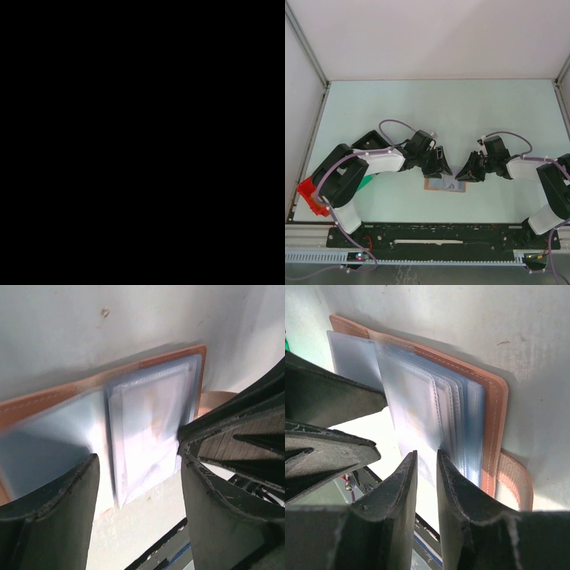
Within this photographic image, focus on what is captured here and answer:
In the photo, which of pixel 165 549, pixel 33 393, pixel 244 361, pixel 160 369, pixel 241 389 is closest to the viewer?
pixel 33 393

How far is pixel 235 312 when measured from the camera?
7.33 inches

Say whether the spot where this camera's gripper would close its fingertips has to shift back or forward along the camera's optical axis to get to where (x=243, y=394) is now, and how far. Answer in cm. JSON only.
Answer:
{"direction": "forward", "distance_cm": 2.0}

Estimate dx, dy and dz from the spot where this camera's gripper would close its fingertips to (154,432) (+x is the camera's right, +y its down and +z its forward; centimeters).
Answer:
(1.0, -1.5, 2.5)

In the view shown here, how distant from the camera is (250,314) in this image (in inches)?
7.87

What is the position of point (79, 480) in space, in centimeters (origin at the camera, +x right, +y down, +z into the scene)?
(-2.5, 2.1, 10.1)

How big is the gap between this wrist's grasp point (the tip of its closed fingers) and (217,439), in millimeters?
51

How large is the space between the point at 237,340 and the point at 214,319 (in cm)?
4.2

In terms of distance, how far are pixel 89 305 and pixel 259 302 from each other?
153 millimetres

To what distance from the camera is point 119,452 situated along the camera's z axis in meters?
0.164

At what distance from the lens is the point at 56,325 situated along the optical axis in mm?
107

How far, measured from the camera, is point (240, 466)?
0.168m

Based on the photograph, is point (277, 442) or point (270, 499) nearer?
point (277, 442)

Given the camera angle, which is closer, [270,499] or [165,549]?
[165,549]

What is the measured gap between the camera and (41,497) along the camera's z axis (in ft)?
0.275

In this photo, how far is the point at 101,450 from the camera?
0.157 metres

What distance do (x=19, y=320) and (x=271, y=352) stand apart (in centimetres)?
24.2

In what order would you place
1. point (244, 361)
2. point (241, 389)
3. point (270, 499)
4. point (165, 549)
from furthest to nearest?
point (270, 499) > point (165, 549) > point (241, 389) > point (244, 361)

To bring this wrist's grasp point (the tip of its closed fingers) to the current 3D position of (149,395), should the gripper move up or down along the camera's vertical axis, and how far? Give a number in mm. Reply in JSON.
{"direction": "up", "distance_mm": 38}

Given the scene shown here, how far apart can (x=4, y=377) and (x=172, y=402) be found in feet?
0.341

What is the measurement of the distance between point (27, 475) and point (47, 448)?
0.017 m

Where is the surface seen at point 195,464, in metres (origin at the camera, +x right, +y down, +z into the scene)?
(0.025, 0.018, 0.120)

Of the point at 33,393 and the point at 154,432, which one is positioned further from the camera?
the point at 154,432

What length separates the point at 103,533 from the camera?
0.675 ft

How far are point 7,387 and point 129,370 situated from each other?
2.52 inches

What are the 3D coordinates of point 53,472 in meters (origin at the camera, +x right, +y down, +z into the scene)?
(-0.050, 0.025, 0.142)

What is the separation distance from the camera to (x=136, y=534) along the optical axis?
24.4 centimetres
